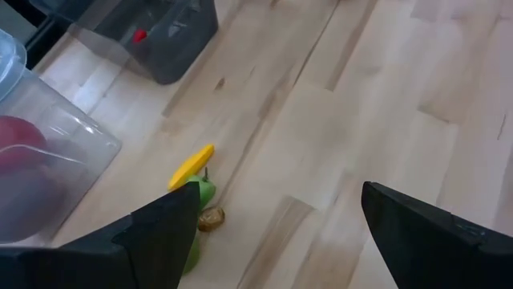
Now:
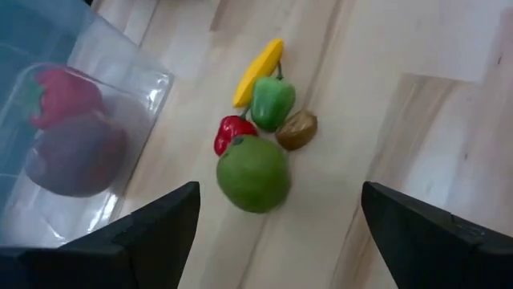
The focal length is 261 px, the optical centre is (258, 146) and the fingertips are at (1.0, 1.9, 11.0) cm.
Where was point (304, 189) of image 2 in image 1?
[208, 262]
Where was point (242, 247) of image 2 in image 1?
out of view
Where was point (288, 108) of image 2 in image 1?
[207, 201]
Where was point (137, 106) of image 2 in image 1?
[82, 164]
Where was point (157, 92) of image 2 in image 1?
[103, 154]
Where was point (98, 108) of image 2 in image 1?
[43, 163]
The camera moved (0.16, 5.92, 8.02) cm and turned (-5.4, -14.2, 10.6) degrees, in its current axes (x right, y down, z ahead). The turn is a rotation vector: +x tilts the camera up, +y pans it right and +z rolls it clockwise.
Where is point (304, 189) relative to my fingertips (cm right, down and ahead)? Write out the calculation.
In image 1: (208, 262)
Lens distortion: small
Without the rotation = (208, 262) rotated by (5.4, 14.2, -10.6) degrees = (293, 234)
Parallax in y = 234 - 189 = 45 px
Pixels from centre = 234 - 146 = 88 px
Depth = (focal length * move down - pixels from centre * move ahead) / parallax = (261 * 5.92 - 88 * 8.02) / 45 = (1545.12 - 705.76) / 45 = 839.36 / 45 = 18.7 cm
Right of the camera = (x - centre x) * depth / focal length = (304 - 258) * 18.7 / 261 = 3.3 cm
Down from the camera = (y - centre y) * depth / focal length = (189 - 146) * 18.7 / 261 = 3.1 cm
Offset = (right, down, depth) - fingertips = (3.3, 3.1, 18.7) - (1.0, 1.9, 11.0) = (2.3, 1.2, 7.7) cm
Would the fingertips close on that exact spot? no
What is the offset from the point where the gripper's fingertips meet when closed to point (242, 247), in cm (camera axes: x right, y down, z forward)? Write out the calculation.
In image 1: out of view, so can't triangulate
Estimated depth: about 19.0 cm
Right of the camera = (x - centre x) * depth / focal length = (242 - 258) * 19.0 / 261 = -1.2 cm
Down from the camera = (y - centre y) * depth / focal length = (247 - 146) * 19.0 / 261 = 7.4 cm
Offset = (right, down, depth) - fingertips = (-1.2, 7.4, 19.0) - (1.0, 1.9, 11.0) = (-2.2, 5.5, 8.0) cm
Would the fingertips close on that exact spot? no
